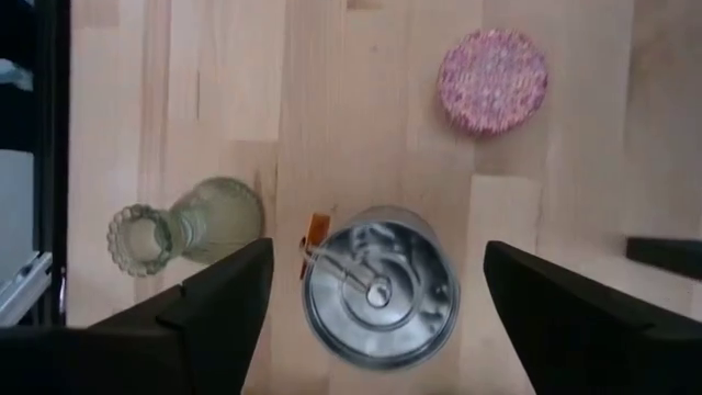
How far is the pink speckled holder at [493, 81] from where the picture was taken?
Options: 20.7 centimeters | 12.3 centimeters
20.7 centimeters
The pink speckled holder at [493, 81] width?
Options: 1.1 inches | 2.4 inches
2.4 inches
